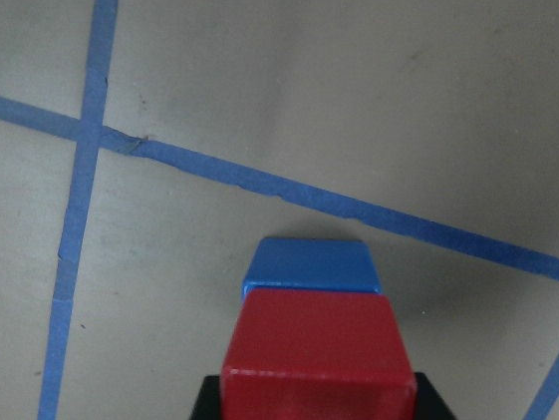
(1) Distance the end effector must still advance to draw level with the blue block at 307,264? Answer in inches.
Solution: The blue block at 307,264 is 0.9 inches ahead.
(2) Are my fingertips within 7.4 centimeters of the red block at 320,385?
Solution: yes
